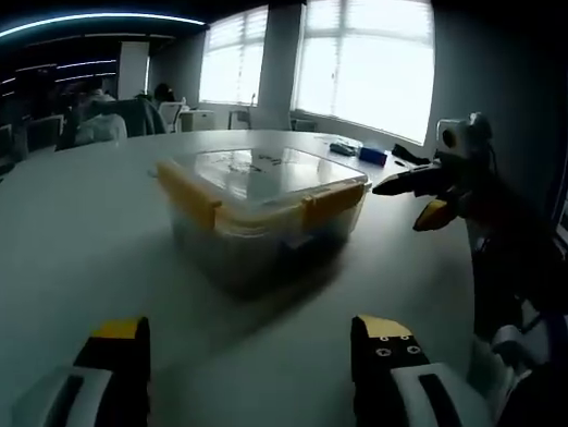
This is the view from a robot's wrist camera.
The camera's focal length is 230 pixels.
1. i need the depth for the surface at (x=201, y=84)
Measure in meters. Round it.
about 3.9 metres
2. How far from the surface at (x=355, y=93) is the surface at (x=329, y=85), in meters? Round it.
about 0.4 metres
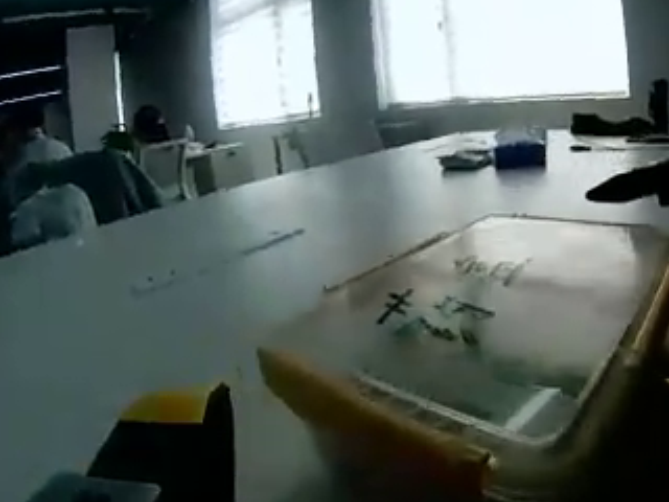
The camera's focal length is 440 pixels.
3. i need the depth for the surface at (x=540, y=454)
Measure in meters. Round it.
about 0.1 metres
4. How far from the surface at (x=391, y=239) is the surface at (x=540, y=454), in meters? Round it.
about 0.5 metres
